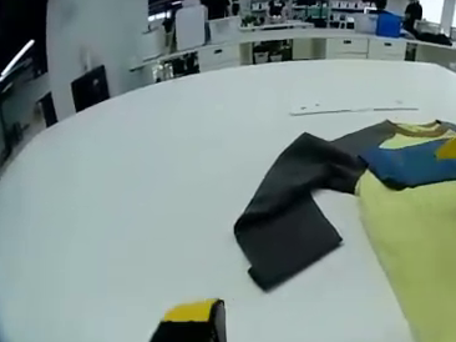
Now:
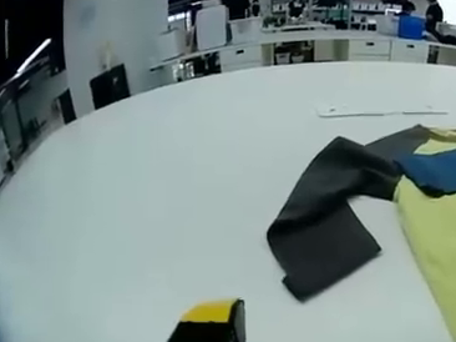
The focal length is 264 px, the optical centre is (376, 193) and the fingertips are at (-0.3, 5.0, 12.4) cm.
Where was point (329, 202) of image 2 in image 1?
[294, 196]
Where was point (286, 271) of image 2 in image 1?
[251, 262]
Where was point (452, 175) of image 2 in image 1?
[416, 168]
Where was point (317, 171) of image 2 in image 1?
[283, 166]
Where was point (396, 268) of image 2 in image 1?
[356, 259]
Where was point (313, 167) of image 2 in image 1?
[279, 163]
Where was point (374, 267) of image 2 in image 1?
[335, 258]
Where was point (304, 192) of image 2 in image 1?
[271, 187]
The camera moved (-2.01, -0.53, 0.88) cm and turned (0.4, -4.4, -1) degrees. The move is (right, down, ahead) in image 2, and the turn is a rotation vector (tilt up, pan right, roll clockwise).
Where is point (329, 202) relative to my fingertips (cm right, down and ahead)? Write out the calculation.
Match in image 1: (294, 196)
Lens distortion: too large to triangulate
Estimated depth ≈ 29.3 cm
Right of the camera = (x - centre x) × depth / focal length = (329 - 376) × 29.3 / 264 = -5.2 cm
Down from the camera = (y - centre y) × depth / focal length = (202 - 193) × 29.3 / 264 = 1.0 cm
From the fingertips = (right, down, depth) - fingertips = (-5.2, 1.0, 29.3) - (-0.3, 5.0, 12.4) = (-4.9, -4.0, 16.9) cm
Is that point where the fingertips would close? no
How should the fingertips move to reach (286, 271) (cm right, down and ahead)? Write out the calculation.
Match in image 1: (251, 262)
Lens distortion: too large to triangulate
Estimated depth ≈ 22.3 cm
Right of the camera ≈ -8.2 cm
Down from the camera ≈ 7.1 cm
From the fingertips = (right, down, depth) - fingertips = (-8.2, 7.1, 22.3) - (-0.3, 5.0, 12.4) = (-7.9, 2.1, 9.9) cm
Is that point where the fingertips would close? no
